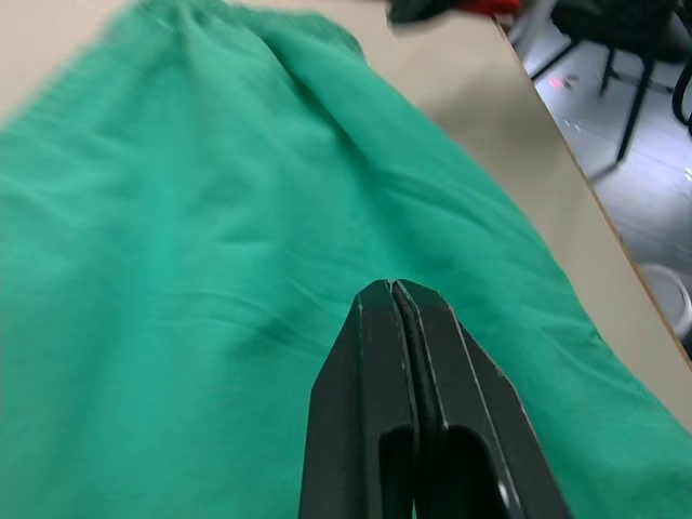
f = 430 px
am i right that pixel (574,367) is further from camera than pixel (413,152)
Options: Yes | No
No

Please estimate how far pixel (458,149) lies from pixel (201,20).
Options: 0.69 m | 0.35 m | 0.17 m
0.17 m

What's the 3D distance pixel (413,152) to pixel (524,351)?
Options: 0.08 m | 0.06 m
0.08 m

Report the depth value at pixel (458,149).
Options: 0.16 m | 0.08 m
0.16 m

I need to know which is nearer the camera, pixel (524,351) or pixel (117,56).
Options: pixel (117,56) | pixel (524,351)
pixel (524,351)

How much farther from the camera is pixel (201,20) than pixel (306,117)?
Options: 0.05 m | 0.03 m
0.05 m

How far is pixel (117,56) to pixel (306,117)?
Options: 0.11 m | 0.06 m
0.11 m

